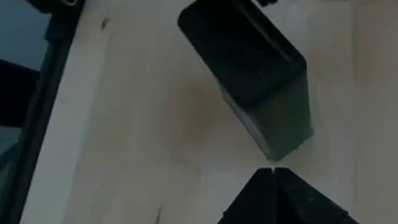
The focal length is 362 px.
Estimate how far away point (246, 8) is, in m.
0.15
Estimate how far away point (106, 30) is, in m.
0.27
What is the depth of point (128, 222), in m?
0.21
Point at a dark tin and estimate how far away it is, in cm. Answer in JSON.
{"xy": [251, 65], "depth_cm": 14.1}
